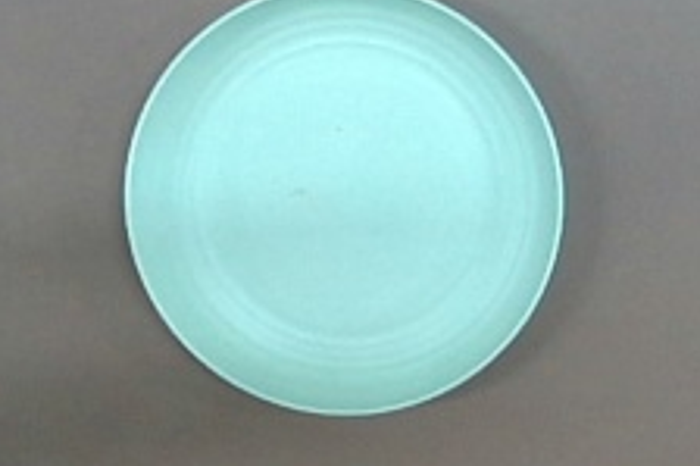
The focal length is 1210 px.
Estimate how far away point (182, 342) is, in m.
0.629
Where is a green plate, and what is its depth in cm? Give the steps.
Pixel: (348, 192)
Edge pixels: (126, 198), (560, 198)
Size in pixels = 560 - 126 = 434 px
Real size ≈ 22.4 cm
Depth = focal length * real size / size in pixels = 1210 * 22.4 / 434 = 62.5 cm
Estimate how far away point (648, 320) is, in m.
0.652
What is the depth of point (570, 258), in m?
0.647
